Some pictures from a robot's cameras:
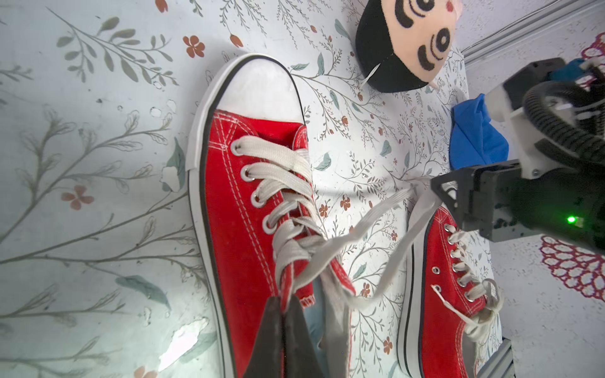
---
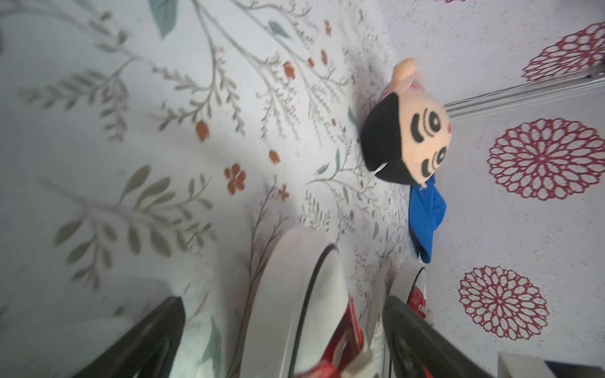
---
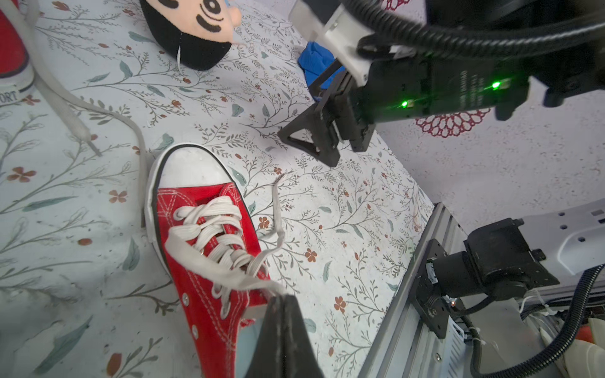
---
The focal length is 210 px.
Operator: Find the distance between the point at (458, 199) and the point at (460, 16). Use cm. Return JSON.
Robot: {"estimate_cm": 61.0}
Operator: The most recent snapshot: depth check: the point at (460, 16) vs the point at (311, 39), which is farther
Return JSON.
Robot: {"estimate": "point at (311, 39)"}
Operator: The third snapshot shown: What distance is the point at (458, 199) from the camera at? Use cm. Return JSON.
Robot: {"estimate_cm": 60.8}
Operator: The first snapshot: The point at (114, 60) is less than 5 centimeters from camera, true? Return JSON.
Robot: {"estimate": false}
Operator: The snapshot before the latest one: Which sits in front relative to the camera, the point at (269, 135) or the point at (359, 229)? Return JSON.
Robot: {"estimate": "point at (269, 135)"}
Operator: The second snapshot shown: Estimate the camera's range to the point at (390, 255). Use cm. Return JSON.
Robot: {"estimate_cm": 31.5}
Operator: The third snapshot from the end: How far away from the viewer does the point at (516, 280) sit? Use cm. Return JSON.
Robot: {"estimate_cm": 53.4}
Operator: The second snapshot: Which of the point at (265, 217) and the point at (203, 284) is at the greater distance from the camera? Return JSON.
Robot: {"estimate": "point at (265, 217)"}
